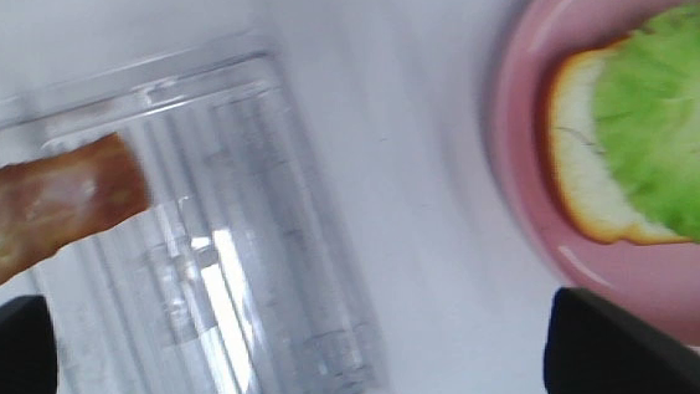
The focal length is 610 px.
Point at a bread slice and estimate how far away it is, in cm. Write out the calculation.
Pixel: (593, 200)
Endpoints: (564, 62), (631, 241)
Apparent span = sqrt((631 - 564)^2 + (241 - 62)^2) = 191 px
Actual span: about 9.2 cm
Depth = focal length * actual span / apparent span = 610 * 9.2 / 191 = 29.4 cm
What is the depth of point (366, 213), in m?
0.319
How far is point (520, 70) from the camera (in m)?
0.311
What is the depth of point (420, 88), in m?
0.318
